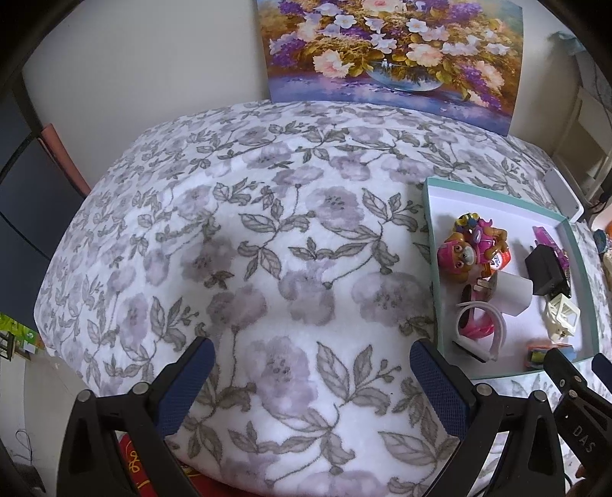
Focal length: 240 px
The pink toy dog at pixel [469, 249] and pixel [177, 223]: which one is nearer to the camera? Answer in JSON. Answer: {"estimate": "pink toy dog at pixel [469, 249]"}
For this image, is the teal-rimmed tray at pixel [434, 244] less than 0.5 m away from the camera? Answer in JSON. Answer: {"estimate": true}
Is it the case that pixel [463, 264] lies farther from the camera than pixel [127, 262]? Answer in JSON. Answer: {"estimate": false}
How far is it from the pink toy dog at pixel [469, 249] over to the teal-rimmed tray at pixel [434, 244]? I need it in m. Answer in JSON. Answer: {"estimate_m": 0.036}
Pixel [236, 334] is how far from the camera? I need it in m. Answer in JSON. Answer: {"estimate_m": 0.212}
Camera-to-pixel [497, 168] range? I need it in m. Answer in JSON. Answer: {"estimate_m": 0.293}
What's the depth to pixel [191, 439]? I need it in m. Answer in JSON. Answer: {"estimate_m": 0.161}
